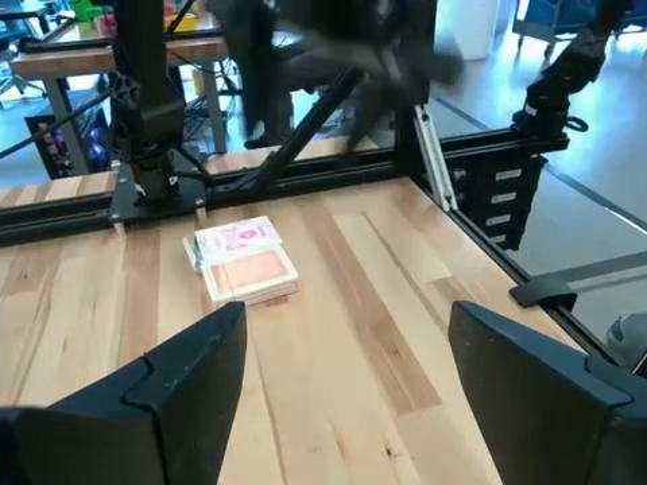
<question>For my depth test, please say which of the point at (88,42) and the point at (4,109) is the farther object. Return JSON.</question>
<answer>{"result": "point at (4,109)"}</answer>
<question>Compare the depth of the point at (494,92) and the point at (585,241); which is closer to the camera? Return JSON.</question>
<answer>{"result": "point at (585,241)"}</answer>
<question>Give me the depth of the point at (174,127). Measure in feet. Return JSON.</question>
<answer>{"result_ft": 1.7}</answer>
